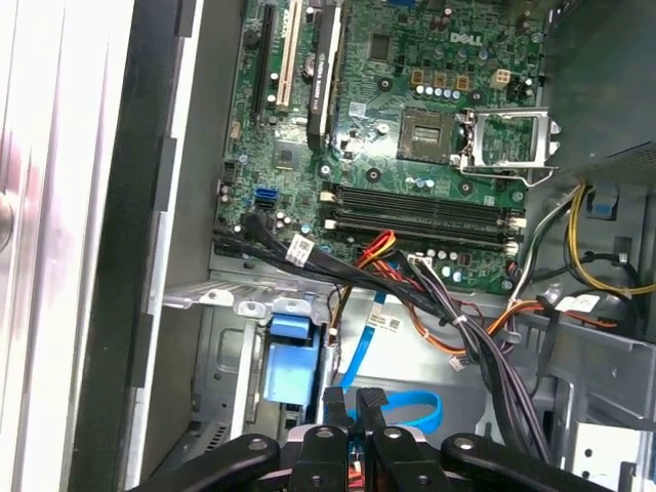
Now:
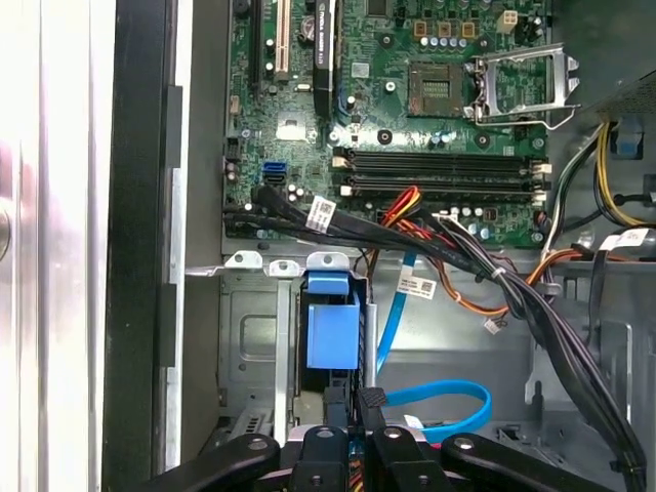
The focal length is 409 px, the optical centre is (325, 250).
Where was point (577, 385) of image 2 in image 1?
[512, 433]
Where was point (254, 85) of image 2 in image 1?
[255, 114]
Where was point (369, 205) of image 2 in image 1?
[351, 239]
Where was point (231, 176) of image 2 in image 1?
[224, 198]
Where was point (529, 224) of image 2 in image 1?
[501, 272]
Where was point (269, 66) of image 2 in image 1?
[271, 97]
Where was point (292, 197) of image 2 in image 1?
[279, 224]
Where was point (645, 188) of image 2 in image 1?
[615, 248]
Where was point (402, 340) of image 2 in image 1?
[368, 368]
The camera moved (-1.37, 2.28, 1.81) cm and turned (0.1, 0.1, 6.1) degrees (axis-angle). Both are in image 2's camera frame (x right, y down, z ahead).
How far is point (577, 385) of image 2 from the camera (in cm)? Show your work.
In image 1: (512, 433)
Lens distortion: small
Without the rotation = (512, 433) rotated by (-0.1, -0.1, -6.1) degrees = (530, 413)
Parallax in x = 530 − 577 = -47 px
Pixels from centre = 530 − 325 = 205 px
Depth = (focal length × move right − pixels from centre × move ahead) ÷ parallax = (409 × (-1.37) − 205 × 1.81) ÷ (-47) = (-560.33 − 371.05) ÷ (-47) = -931.38 ÷ (-47) = 19.8 cm
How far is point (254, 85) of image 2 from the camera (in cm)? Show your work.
In image 1: (255, 114)
Lens distortion: small
Without the rotation = (255, 114) rotated by (-0.1, -0.1, -6.1) degrees = (240, 123)
Parallax in y = 123 − 85 = 38 px
Pixels from centre = 123 − 250 = -127 px
Depth = (focal length × move down − pixels from centre × move ahead) ÷ parallax = (409 × 2.28 − (-127) × 1.81) ÷ 38 = (932.52 − (-229.87)) ÷ 38 = 1162.39 ÷ 38 = 30.6 cm
